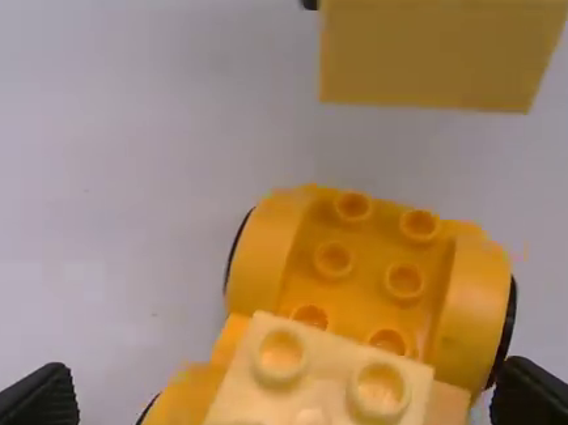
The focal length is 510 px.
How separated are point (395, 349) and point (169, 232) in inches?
3.16

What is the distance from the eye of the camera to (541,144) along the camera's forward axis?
171 mm

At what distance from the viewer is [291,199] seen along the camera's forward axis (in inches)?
4.42

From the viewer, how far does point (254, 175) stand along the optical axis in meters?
0.17

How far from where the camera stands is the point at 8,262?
14.7 centimetres

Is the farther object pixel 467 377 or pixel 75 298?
pixel 75 298

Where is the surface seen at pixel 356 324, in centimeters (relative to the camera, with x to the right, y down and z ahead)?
(1.4, 2.2, 9.9)

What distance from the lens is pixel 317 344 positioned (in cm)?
7.9

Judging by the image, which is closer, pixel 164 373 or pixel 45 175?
pixel 164 373

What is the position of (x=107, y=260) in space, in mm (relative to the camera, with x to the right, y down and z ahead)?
(-50, 14, 146)

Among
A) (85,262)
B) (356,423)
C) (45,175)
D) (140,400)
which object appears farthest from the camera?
(45,175)

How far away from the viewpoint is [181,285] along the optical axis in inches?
5.54

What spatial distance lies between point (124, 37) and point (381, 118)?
0.12 m

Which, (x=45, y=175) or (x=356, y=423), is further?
(x=45, y=175)

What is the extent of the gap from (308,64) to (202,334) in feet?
0.39

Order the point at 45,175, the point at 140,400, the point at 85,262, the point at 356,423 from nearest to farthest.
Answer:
the point at 356,423 < the point at 140,400 < the point at 85,262 < the point at 45,175

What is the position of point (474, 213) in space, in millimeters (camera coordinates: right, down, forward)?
(57, 0, 154)

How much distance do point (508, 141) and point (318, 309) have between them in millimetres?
108

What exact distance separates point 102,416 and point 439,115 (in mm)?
142

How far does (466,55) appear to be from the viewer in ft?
0.22

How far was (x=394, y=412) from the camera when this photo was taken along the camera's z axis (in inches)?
2.74

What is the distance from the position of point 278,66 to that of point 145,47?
0.06 m

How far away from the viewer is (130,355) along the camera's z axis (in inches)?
5.06
